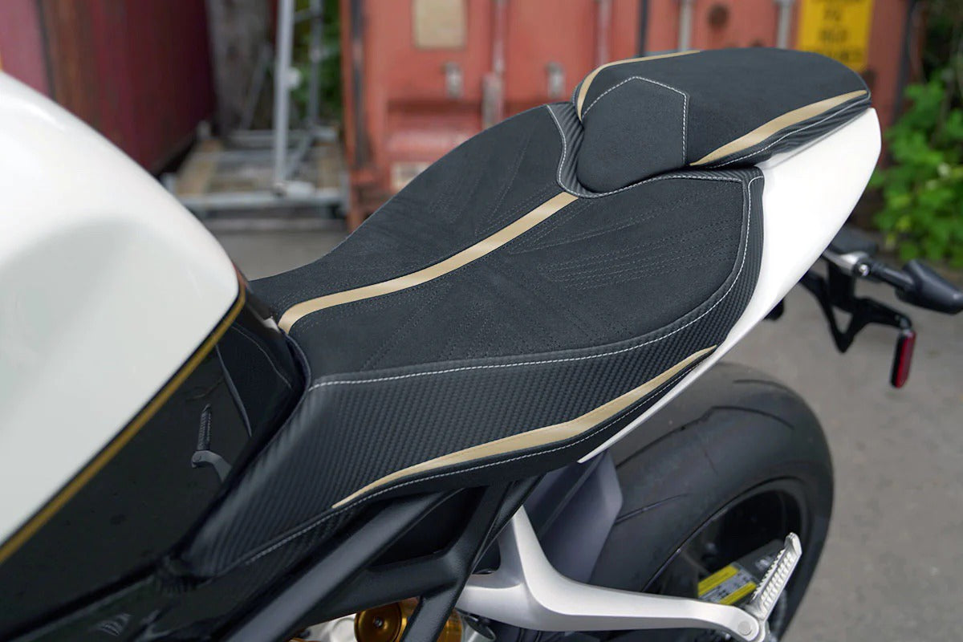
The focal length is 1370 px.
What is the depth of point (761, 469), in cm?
139.2
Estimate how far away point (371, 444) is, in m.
1.029
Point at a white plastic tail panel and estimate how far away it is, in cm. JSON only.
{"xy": [794, 225], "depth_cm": 119.6}
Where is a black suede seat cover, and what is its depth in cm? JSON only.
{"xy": [489, 331], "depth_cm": 108.5}
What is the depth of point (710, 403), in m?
1.427
